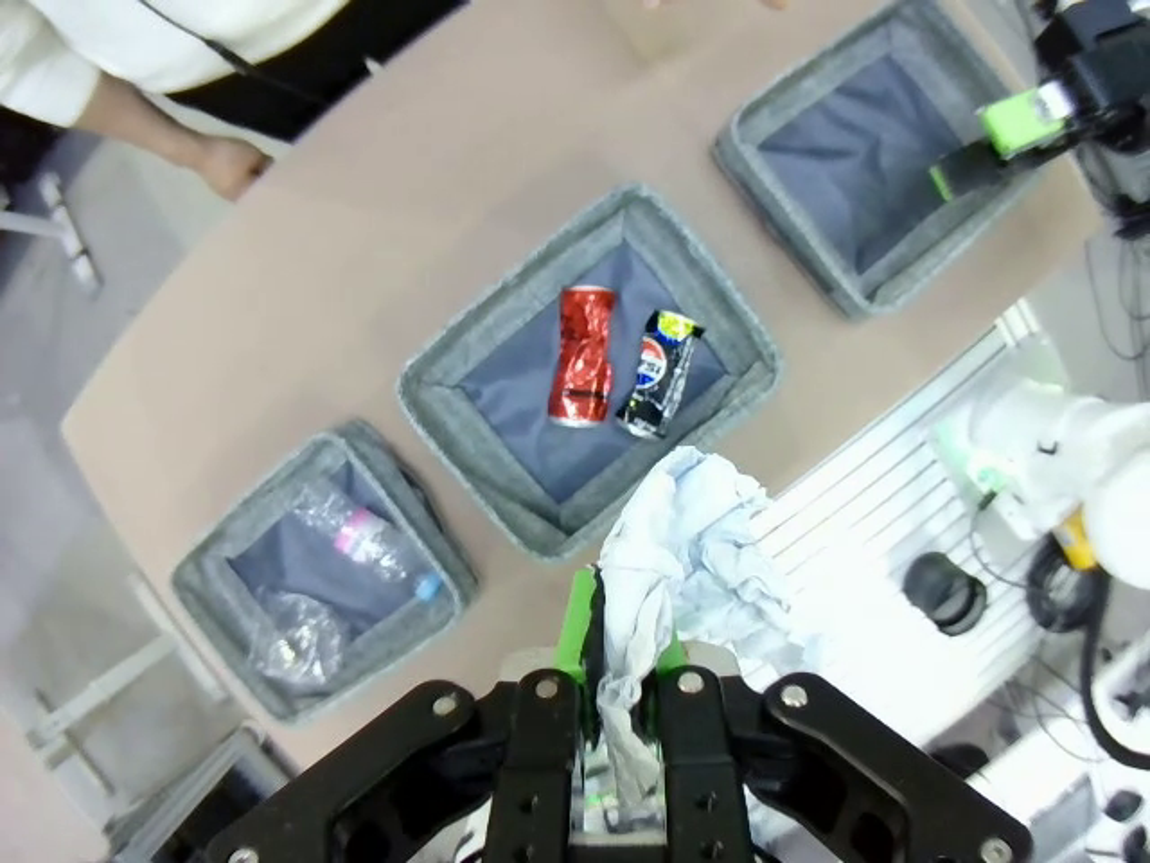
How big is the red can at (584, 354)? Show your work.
Real size ≈ 12.5 cm
Opposite edges: (576, 427), (592, 286)
Size in the image = √((592 − 576)² + (427 − 286)²) = 142 px
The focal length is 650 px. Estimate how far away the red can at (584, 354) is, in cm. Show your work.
Distance from the camera = focal length × real size / size in the image = 650 × 12.5 / 142 = 57.2 cm
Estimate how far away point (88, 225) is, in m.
1.52
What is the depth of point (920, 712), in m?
0.81
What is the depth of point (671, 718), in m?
0.10
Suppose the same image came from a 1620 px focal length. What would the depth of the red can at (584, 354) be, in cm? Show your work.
Distance from the camera = focal length × real size / size in the image = 1620 × 12.5 / 142 = 142.6 cm
